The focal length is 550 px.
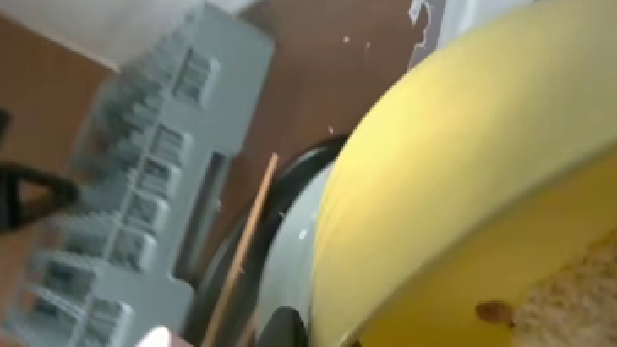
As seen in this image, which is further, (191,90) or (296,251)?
(191,90)

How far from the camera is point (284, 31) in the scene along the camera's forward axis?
67.5 centimetres

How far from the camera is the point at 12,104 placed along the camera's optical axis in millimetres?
1104

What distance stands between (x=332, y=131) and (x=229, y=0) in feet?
1.373

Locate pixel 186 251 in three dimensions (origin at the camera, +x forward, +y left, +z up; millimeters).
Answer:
(601, 132, -83)

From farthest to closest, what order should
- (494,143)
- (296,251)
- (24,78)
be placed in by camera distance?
1. (24,78)
2. (296,251)
3. (494,143)

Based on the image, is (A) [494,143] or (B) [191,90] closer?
(A) [494,143]

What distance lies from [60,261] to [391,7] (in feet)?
1.943

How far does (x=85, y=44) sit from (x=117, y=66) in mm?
86

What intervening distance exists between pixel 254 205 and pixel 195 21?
0.947 feet

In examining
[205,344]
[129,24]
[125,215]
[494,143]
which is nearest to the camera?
[494,143]

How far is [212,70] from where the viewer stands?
0.631 m

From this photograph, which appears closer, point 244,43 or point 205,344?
point 205,344

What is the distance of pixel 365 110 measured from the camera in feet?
1.524

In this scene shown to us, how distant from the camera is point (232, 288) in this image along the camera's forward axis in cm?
50.1

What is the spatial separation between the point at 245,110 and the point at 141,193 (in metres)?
0.154

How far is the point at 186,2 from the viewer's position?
2.821 ft

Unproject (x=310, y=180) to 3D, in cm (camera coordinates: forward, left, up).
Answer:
(47.9, -0.1, -0.5)

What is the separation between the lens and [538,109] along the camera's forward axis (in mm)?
68

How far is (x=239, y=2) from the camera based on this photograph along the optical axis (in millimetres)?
817

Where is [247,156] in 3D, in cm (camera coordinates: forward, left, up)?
(62.1, 6.9, 2.0)

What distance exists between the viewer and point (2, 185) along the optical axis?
557 mm
